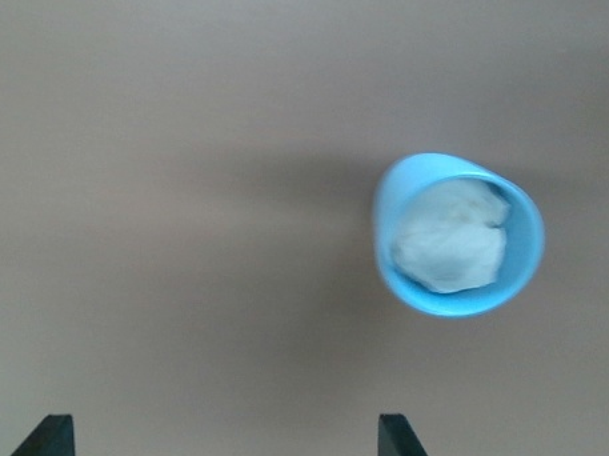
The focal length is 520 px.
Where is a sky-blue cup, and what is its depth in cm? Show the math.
Pixel: (399, 191)
Edges: (416, 308), (485, 170)
Apparent size = sqrt((485 - 416)**2 + (308 - 170)**2) = 154 px
True size ~ 8.0 cm
Distance = focal length * true size / apparent size = 520 * 8.0 / 154 = 27.0 cm
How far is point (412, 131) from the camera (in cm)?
33.6
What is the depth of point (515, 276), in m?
0.27
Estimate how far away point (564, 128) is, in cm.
32.6
